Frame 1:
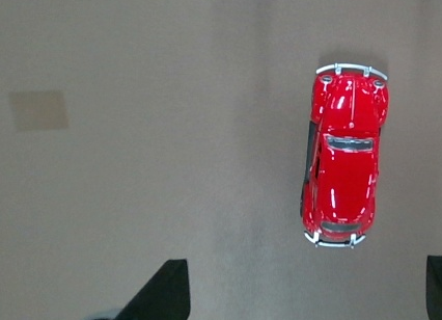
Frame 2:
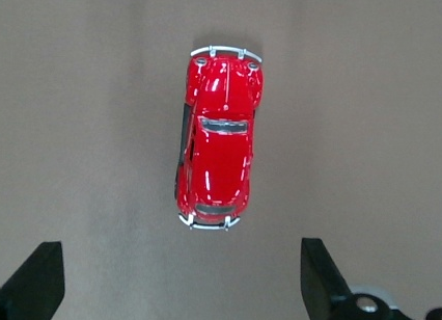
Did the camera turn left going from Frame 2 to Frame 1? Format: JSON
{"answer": "yes"}
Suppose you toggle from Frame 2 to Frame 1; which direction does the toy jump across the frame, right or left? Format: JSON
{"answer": "right"}
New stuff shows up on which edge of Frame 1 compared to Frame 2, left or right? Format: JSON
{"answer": "left"}
